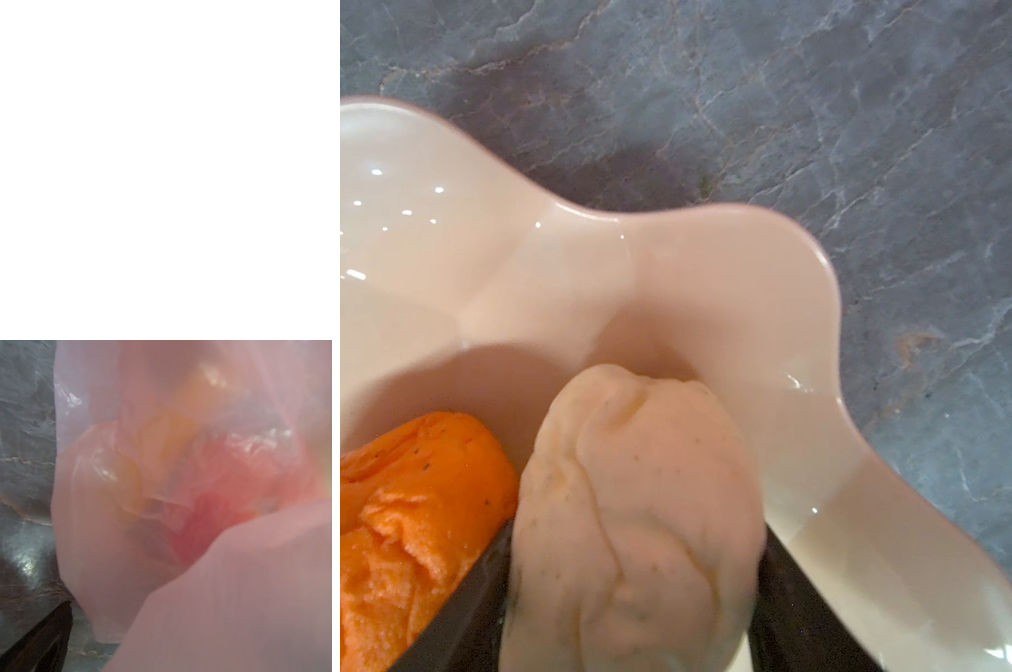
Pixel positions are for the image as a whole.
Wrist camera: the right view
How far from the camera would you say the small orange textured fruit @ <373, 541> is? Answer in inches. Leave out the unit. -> 2.8
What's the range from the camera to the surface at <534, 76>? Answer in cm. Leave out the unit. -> 13.7
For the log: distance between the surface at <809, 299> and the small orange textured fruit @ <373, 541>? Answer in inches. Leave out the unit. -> 4.1
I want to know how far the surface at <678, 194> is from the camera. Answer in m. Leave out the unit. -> 0.147
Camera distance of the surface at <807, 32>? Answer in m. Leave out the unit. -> 0.155
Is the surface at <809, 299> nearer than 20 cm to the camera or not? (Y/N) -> Y
